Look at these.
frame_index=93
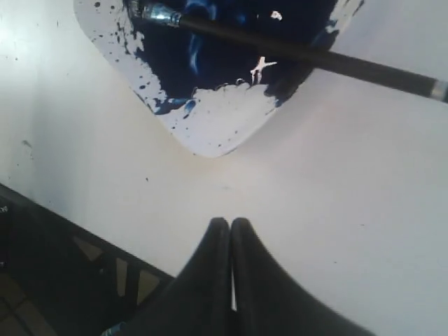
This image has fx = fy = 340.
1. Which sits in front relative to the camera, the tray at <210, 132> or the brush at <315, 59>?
The brush
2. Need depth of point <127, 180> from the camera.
343 mm
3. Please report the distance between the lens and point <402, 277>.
209 mm
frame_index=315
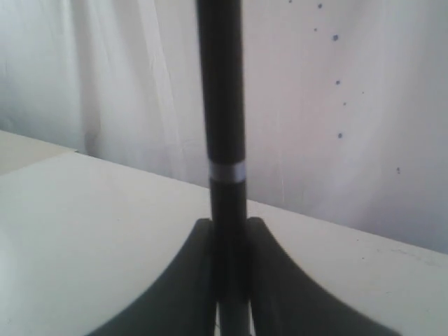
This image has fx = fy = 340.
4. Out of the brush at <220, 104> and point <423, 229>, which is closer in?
The brush at <220, 104>
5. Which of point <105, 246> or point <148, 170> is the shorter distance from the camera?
Point <105, 246>
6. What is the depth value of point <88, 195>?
874 mm
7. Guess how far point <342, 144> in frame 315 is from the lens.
697 mm
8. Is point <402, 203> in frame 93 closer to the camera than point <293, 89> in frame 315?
Yes
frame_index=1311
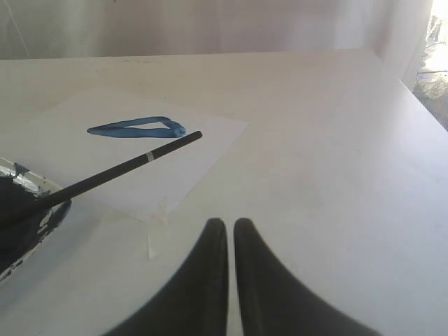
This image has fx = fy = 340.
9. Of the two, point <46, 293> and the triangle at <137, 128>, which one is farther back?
The triangle at <137, 128>
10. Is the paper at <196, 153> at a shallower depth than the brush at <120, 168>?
No
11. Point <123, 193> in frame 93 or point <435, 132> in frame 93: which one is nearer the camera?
Point <435, 132> in frame 93
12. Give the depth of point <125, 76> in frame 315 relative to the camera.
1083 mm
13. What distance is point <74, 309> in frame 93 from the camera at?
391 mm
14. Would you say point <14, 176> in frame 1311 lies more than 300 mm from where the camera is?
Yes
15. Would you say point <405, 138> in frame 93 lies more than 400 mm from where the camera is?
No
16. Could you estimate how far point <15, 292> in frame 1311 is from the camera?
284 mm
